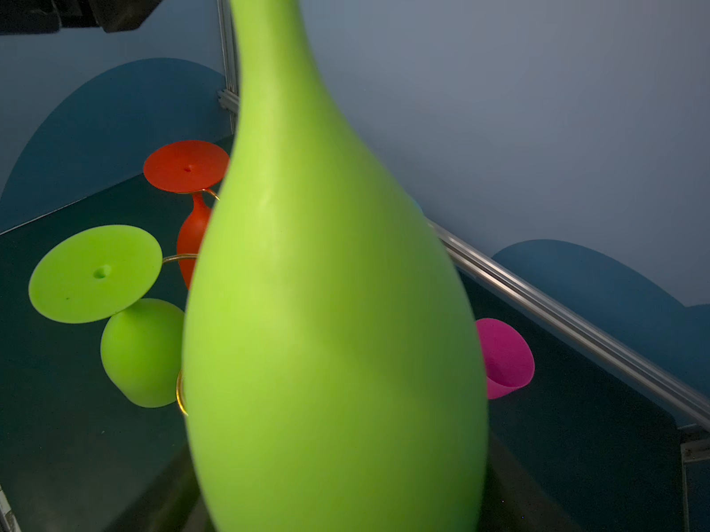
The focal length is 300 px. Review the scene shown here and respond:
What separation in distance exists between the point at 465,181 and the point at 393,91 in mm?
208

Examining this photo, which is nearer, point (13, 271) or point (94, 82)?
point (13, 271)

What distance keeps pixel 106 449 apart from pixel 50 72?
0.610m

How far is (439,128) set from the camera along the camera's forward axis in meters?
0.544

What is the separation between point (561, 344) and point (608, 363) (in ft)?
0.227

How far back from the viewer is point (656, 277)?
49.4 centimetres

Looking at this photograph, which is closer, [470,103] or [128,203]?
[470,103]

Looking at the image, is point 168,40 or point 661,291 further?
point 168,40

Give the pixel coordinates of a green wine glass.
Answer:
[328, 322]

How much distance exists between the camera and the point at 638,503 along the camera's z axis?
48.9 centimetres

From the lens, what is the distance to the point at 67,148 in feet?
1.850

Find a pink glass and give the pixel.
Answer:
(503, 359)

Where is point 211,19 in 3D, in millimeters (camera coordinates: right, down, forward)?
(-331, -534, 632)

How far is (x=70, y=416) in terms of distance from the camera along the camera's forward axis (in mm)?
390

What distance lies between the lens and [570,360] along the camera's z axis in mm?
605

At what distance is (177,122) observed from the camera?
0.698 meters

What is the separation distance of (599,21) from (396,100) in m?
0.291

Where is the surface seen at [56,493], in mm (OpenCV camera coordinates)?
(-354, 251, 350)

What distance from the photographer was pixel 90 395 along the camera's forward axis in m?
0.407
